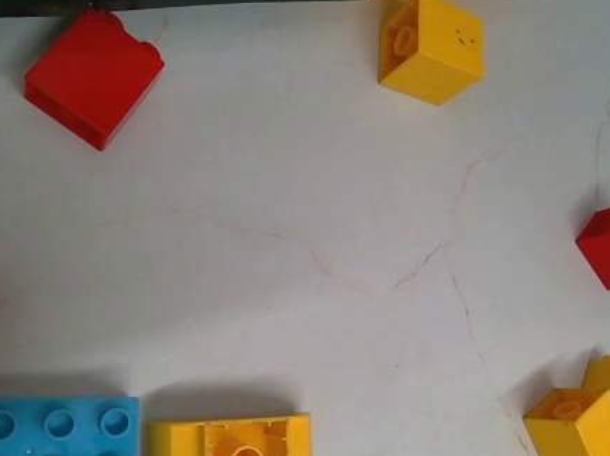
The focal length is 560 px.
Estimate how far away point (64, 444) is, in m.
0.168
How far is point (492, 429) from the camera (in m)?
0.274
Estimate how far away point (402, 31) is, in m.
0.262
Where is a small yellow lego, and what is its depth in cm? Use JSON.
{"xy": [431, 41], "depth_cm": 24.8}
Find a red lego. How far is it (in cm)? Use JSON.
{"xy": [93, 76], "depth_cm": 19.2}
